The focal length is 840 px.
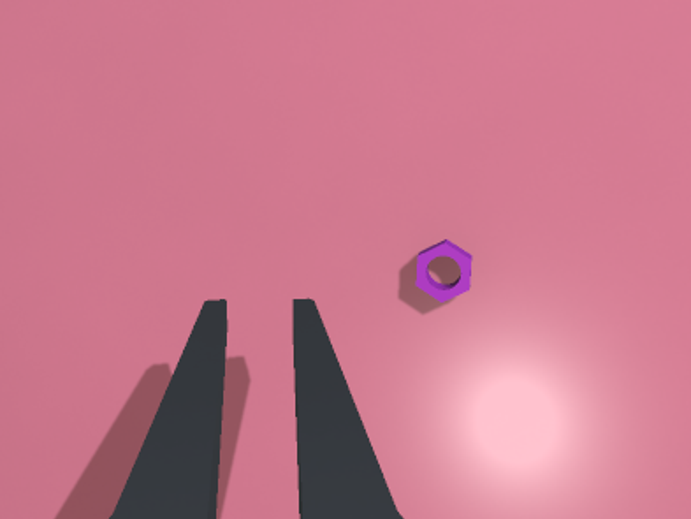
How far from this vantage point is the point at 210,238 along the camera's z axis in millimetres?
167

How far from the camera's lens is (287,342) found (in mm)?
168

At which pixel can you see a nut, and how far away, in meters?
(436, 287), 0.156 meters

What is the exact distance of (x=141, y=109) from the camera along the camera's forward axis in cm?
16.4

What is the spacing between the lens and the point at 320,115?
0.520ft

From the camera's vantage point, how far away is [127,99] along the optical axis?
0.540 feet

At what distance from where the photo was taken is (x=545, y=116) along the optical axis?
0.152 m

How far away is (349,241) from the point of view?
0.532 ft

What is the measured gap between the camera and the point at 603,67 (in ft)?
0.489
